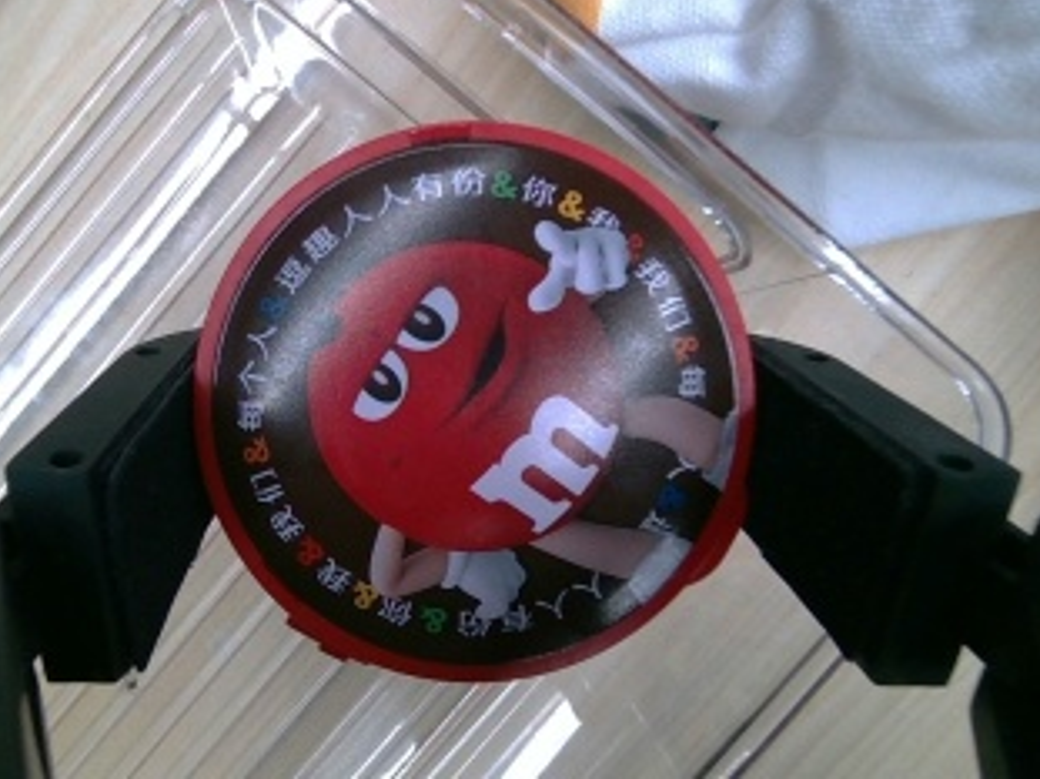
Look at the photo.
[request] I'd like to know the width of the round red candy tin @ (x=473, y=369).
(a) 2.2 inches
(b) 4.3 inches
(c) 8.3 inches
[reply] (a) 2.2 inches
